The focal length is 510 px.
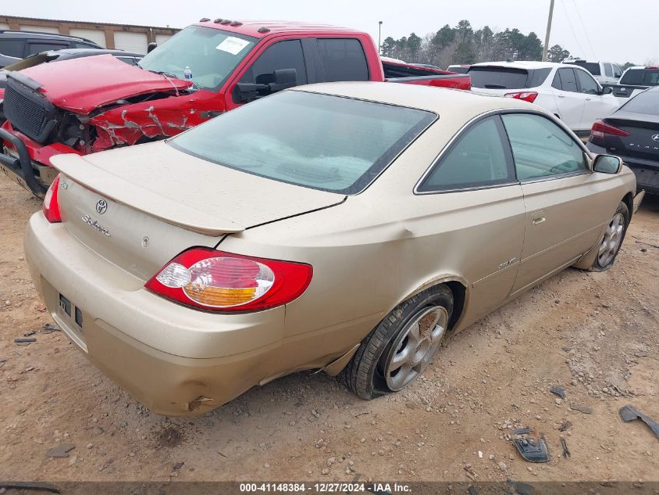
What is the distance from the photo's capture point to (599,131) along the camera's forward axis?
664cm

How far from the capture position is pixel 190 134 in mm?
3083

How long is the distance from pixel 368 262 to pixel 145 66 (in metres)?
4.35

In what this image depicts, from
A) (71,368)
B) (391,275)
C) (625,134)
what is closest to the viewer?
(391,275)

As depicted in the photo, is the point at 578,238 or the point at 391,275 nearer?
the point at 391,275

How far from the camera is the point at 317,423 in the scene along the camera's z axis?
2578mm

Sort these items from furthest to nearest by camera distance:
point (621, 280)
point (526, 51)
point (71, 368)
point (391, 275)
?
point (526, 51)
point (621, 280)
point (71, 368)
point (391, 275)

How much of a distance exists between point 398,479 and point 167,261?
1395mm

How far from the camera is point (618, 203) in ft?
14.2

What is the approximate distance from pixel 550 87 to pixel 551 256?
23.3ft

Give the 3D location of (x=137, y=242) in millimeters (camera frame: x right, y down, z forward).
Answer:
(-766, -19, 2040)

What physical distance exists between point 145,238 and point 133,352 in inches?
17.2

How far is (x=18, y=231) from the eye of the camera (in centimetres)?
468

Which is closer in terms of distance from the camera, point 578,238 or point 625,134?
point 578,238

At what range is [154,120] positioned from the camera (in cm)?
443

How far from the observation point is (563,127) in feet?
12.1

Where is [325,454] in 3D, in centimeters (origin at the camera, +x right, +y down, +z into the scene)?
(-2, 97, 239)

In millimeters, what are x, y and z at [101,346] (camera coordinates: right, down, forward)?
(-912, 394, 2046)

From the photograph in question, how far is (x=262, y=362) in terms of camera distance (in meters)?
1.99

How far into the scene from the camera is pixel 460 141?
2708 millimetres

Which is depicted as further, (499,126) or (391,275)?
(499,126)

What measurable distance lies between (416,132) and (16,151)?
3.70 metres

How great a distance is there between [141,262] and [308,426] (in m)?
1.17
